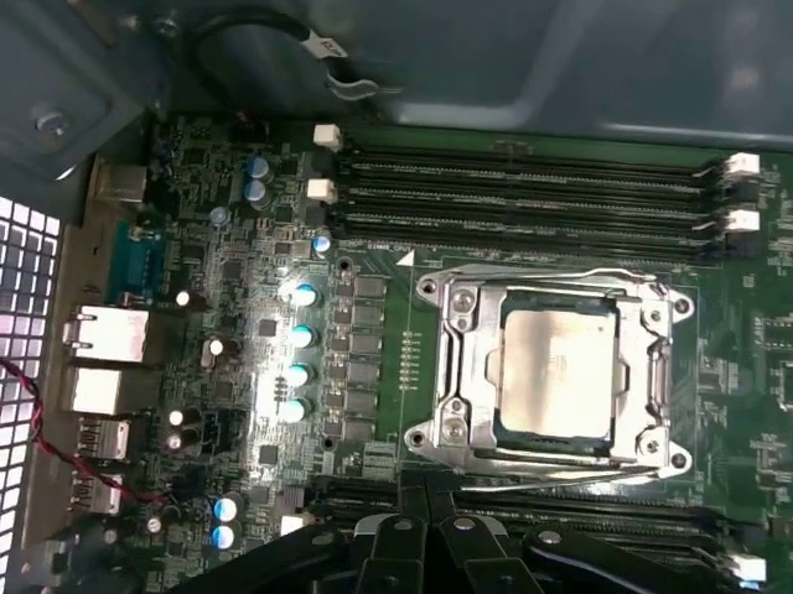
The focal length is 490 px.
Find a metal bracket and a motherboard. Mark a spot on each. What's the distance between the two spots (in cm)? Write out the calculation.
Metal bracket: at (452, 373), depth ~ 17.9 cm
Motherboard: at (249, 322), depth ~ 18.7 cm
Gap across the image ~ 7.8 cm
Depth gap = 18.7 - 17.9 = 0.8 cm
Distance = sqrt(gap across the image**2 + depth gap**2) = sqrt(7.8**2 + 0.8**2) = 7.8 cm
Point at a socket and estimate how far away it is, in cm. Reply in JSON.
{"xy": [552, 373], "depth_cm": 17.5}
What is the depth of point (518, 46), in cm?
14.8
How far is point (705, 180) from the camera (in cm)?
18.2
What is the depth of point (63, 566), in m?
0.155
